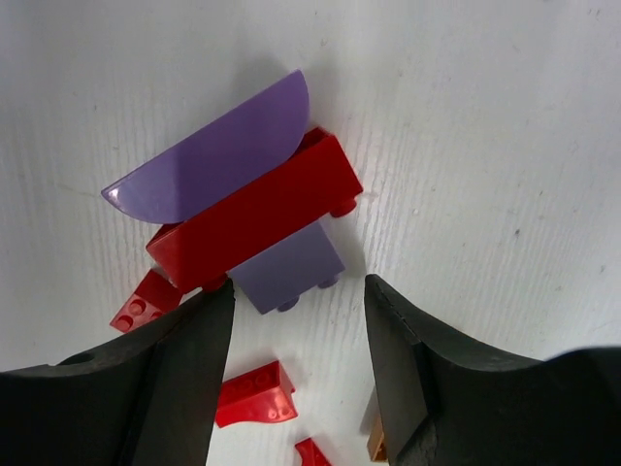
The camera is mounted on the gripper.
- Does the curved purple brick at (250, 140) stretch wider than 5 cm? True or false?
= False
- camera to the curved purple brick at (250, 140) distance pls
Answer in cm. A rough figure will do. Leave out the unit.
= 10
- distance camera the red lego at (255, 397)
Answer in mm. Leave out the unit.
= 155
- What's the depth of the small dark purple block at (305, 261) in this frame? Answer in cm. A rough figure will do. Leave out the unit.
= 12
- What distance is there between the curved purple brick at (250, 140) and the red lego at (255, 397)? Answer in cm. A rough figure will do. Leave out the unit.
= 11
